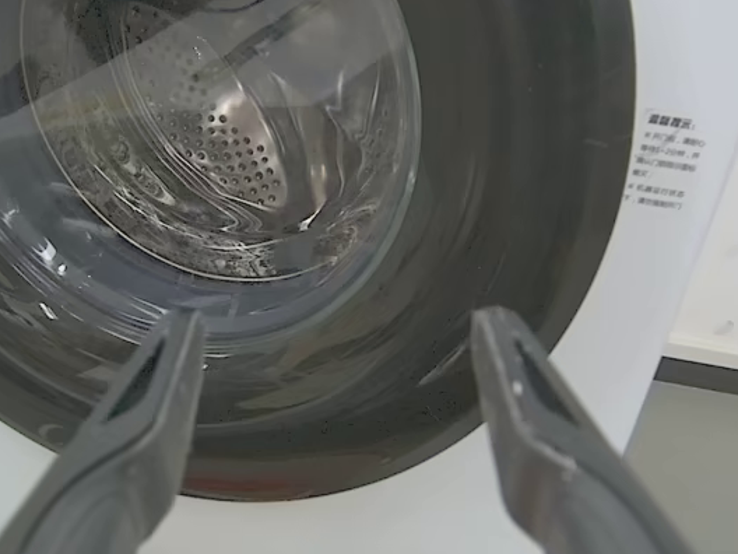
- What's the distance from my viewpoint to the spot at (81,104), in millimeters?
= 460
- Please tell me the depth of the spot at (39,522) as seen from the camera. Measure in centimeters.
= 7.9
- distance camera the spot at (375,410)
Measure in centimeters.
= 42.7
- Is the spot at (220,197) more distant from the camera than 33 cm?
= Yep.
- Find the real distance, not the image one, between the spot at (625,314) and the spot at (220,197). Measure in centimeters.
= 27.1
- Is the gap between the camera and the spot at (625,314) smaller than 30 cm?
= Nope.
